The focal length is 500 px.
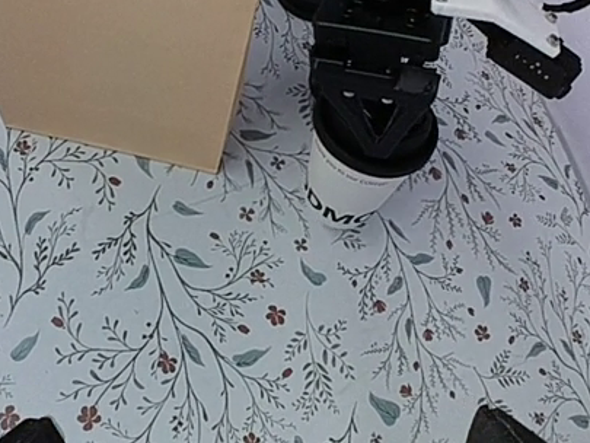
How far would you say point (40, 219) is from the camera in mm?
378

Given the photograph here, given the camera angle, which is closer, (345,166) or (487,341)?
(345,166)

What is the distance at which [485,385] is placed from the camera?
42.1 centimetres

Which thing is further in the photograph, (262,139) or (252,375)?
(262,139)

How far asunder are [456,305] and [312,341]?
14.7cm

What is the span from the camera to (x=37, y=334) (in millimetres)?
340

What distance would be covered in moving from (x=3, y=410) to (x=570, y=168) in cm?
66.8

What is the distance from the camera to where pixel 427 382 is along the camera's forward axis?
40.9cm

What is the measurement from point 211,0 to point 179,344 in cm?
25.0

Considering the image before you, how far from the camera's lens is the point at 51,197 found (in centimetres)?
38.9

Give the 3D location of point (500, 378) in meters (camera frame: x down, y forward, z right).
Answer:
(0.148, 0.428, 0.195)

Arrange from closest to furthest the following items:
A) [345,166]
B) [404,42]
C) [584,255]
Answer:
1. [404,42]
2. [345,166]
3. [584,255]

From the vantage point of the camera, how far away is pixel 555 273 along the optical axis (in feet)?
1.635

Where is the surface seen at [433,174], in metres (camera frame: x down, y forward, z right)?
(-0.049, 0.508, 0.146)

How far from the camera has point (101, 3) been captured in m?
0.269

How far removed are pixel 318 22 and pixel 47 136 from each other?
29.9cm

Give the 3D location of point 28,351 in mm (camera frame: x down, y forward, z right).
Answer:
(102, 332, -201)

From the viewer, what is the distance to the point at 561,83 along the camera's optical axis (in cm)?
23.2

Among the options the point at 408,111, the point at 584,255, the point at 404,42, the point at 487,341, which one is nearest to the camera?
the point at 404,42

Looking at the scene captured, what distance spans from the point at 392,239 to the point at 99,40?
12.09 inches

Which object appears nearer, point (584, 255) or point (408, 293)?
point (408, 293)

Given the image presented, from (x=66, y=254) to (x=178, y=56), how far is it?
0.187 metres

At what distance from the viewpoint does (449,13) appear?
22.5 centimetres
